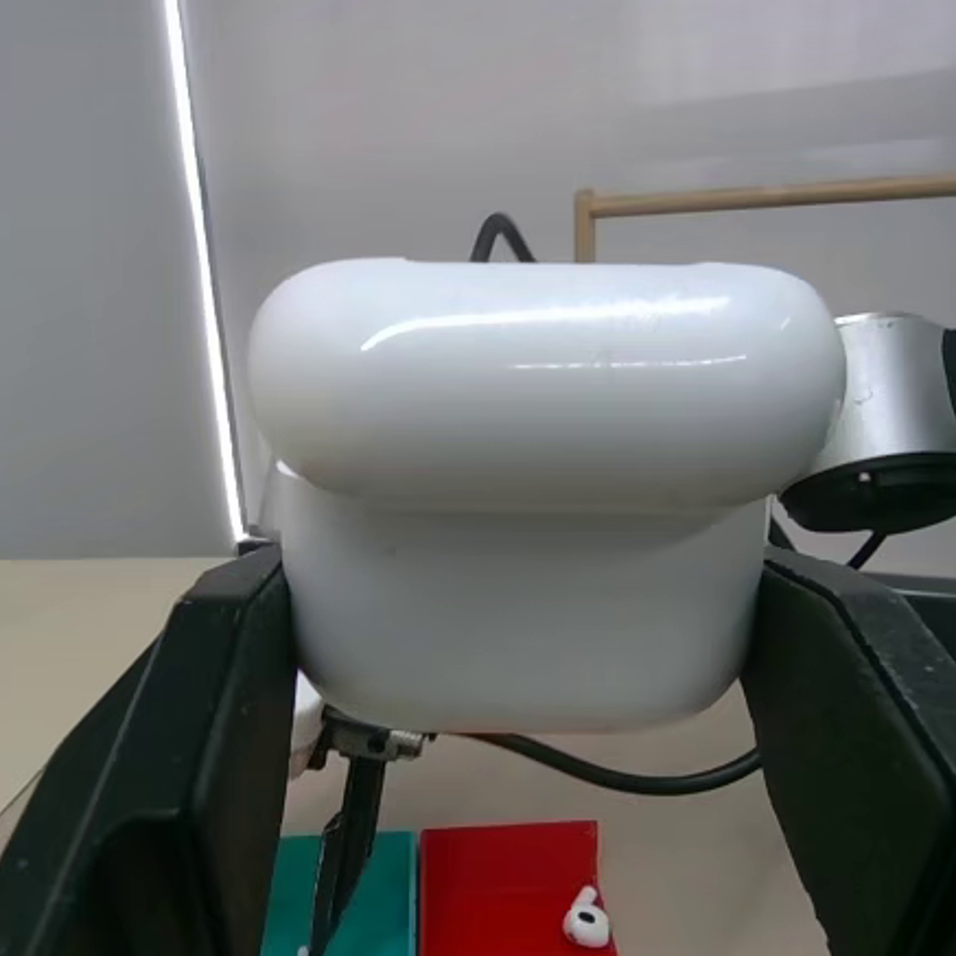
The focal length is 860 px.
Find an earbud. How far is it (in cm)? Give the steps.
Location: (585, 924)
Endpoints: (586, 887), (586, 946)
Size in the image = 946 − 887 = 59 px
Physical size ≈ 2.2 cm
Distance = focal length × physical size / size in the image = 860 × 2.2 / 59 = 32.1 cm
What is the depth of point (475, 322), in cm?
7.1
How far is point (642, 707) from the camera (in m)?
0.092
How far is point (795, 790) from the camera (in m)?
0.083
